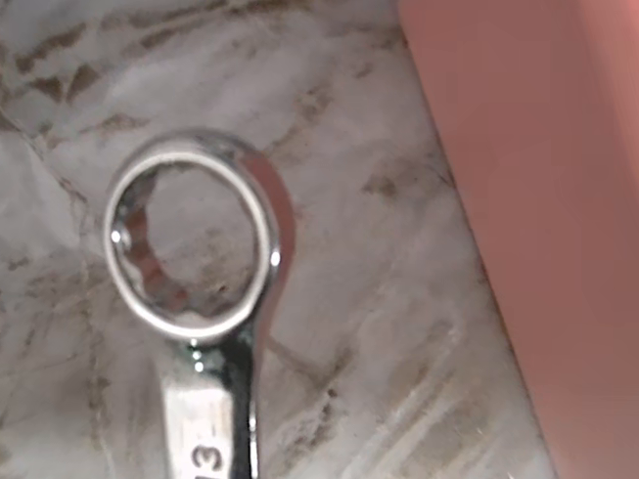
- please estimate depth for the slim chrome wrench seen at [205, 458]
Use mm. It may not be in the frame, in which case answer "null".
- approximately 79 millimeters
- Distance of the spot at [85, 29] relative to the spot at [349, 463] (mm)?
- approximately 104 millimeters
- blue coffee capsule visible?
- no
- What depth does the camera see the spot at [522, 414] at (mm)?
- approximately 148 millimeters
